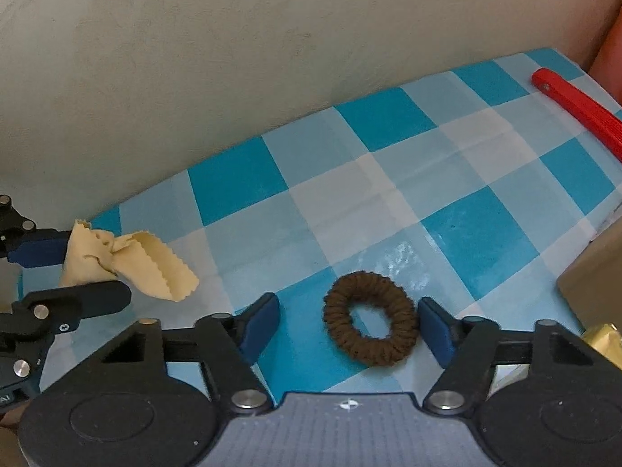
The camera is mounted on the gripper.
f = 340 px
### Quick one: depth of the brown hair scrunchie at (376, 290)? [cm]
15.5 cm.

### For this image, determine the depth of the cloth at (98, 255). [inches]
Roughly 4.3 in from the viewpoint.

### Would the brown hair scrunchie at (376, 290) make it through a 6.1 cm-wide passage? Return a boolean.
true

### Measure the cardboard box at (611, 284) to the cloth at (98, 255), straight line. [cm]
Around 23.3 cm.

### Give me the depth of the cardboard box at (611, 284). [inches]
4.9 in, roughly.

